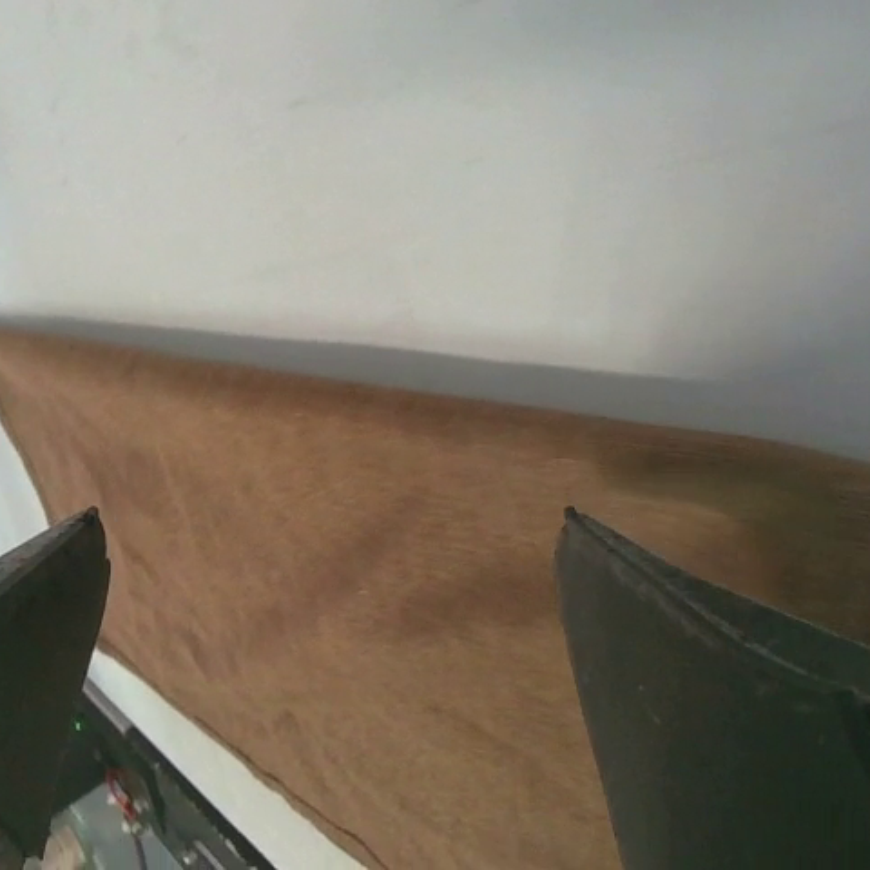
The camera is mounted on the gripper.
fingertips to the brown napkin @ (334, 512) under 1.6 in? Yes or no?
No

